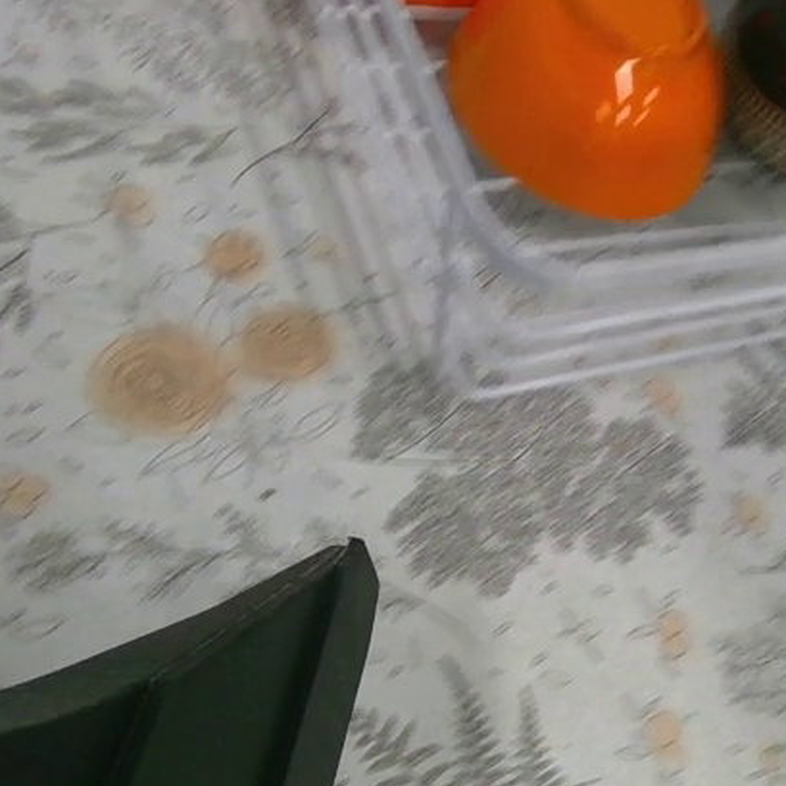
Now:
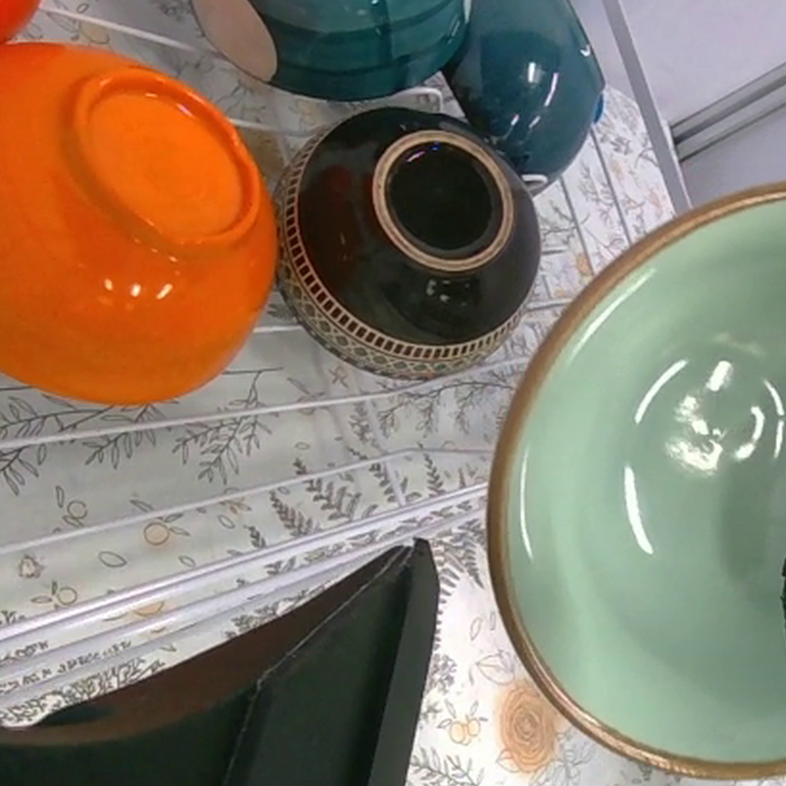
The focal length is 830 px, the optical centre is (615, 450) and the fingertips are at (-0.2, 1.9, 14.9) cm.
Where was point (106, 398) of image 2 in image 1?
[618, 213]
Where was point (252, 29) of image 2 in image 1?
out of view
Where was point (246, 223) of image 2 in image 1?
[696, 37]
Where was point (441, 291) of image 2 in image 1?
out of view
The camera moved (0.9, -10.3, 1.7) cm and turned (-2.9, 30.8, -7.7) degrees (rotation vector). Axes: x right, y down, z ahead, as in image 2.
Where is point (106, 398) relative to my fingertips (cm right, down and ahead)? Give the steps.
Match in image 1: (618, 213)
Lens distortion: small
Without the rotation = (618, 213) rotated by (2.9, -30.8, 7.7) degrees = (166, 96)
Shift in y = 96 - 398 = -302 px
Pixels from centre = 96 - 450 = -354 px
Depth = (focal length * move down - pixels from centre * move ahead) / shift = (830 * (-10.3) - (-354) * 1.7) / (-302) = (-8549 - (-601.8)) / (-302) = -7947.2 / (-302) = 26.3 cm
Right of the camera ≈ -16.3 cm
Down from the camera ≈ -1.7 cm
Offset = (right, down, depth) - fingertips = (-16.3, -1.7, 26.3) - (-0.2, 1.9, 14.9) = (-16.1, -3.6, 11.4) cm
Between the fingers? no
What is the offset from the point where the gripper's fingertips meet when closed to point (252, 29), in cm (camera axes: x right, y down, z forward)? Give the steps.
Match in image 1: out of view, so can't triangulate
Depth ≈ 30.2 cm
Right of the camera ≈ -13.4 cm
Down from the camera ≈ -15.5 cm
Offset = (right, down, depth) - fingertips = (-13.4, -15.5, 30.2) - (-0.2, 1.9, 14.9) = (-13.2, -17.4, 15.3) cm
Between the fingers? no
